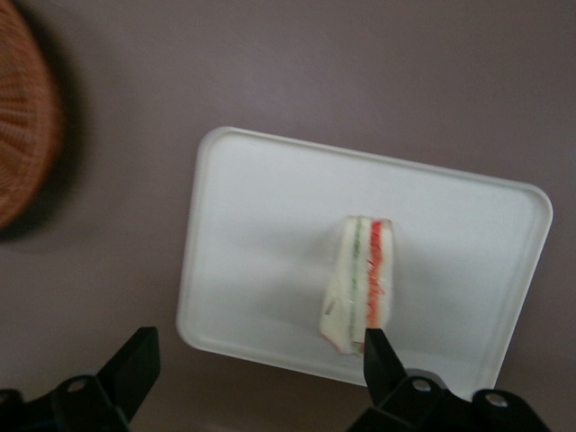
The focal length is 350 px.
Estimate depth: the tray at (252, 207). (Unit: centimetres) 39.2 centimetres.
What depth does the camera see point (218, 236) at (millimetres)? 402 millimetres.
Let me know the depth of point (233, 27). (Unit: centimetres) 36.1 centimetres.
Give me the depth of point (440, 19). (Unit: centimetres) 34.2 centimetres.
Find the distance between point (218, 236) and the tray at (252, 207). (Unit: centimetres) 5.3 centimetres.
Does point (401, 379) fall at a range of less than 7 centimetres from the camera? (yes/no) No.
